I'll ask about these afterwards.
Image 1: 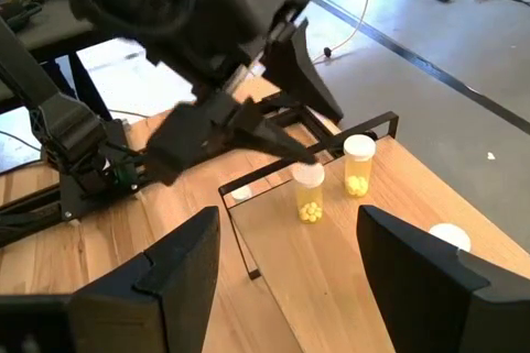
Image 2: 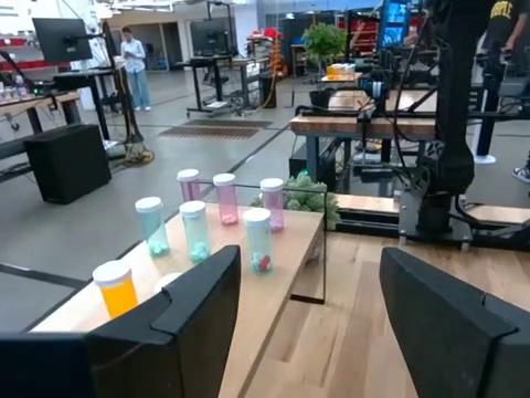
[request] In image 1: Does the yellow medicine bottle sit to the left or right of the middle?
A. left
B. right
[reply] B.
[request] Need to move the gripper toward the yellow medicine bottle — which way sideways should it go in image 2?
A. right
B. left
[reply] B.
